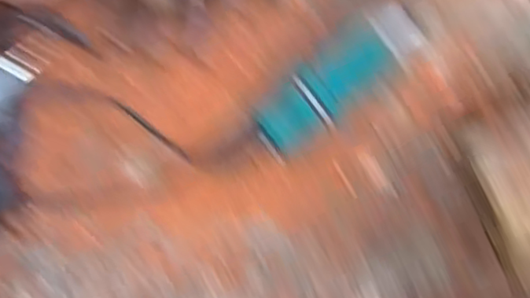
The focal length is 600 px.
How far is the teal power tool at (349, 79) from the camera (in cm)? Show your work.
Edge pixels: (262, 144), (410, 16)
Real span parallel to the image plane ≈ 19.0 cm
Apparent span = √((410 - 262)² + (144 - 16)²) = 196 px
Depth = focal length · real span / apparent span = 600 · 19.0 / 196 = 58.2 cm
